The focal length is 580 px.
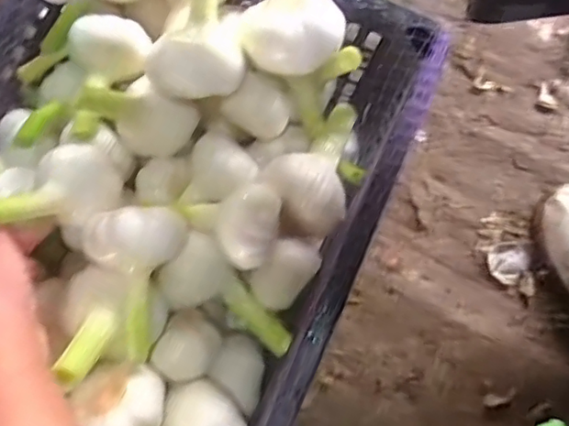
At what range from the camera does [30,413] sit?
0.253 meters

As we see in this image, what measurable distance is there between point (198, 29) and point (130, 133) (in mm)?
91

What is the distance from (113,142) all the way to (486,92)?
0.406m

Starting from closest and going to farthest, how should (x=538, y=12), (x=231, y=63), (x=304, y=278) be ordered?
(x=538, y=12) < (x=231, y=63) < (x=304, y=278)

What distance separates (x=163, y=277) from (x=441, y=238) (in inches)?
12.73

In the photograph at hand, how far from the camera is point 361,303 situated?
1.918 feet

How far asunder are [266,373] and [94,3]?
0.958ft

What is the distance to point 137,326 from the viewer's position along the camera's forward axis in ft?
1.152

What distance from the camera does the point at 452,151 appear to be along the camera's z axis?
0.611 metres

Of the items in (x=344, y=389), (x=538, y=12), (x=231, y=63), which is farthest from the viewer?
(x=344, y=389)

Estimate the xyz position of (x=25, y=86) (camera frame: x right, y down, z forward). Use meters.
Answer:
(-0.198, -0.097, 0.426)

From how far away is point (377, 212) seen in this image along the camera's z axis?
1.201 feet

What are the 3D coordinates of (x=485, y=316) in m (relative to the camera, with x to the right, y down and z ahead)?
(0.197, 0.100, 0.599)

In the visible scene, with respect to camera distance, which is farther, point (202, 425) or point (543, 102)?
point (543, 102)

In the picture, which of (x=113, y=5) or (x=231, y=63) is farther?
(x=113, y=5)

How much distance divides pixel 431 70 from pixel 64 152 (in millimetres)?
247

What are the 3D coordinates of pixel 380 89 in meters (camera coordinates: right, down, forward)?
(0.067, -0.087, 0.401)

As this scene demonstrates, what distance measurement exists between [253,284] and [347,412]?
0.234 m

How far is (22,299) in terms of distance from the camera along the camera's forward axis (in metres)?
0.294

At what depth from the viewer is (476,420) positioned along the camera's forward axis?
582 millimetres

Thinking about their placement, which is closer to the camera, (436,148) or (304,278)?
(304,278)

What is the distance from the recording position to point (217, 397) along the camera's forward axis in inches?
15.26

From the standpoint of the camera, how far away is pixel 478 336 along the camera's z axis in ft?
1.939
